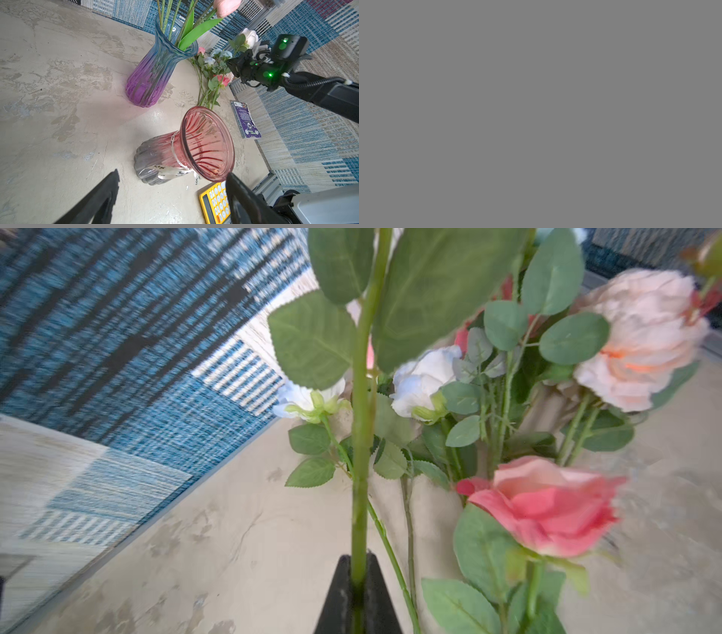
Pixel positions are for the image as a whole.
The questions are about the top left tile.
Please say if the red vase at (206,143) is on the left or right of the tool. right
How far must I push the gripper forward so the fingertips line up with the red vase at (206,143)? 110 mm
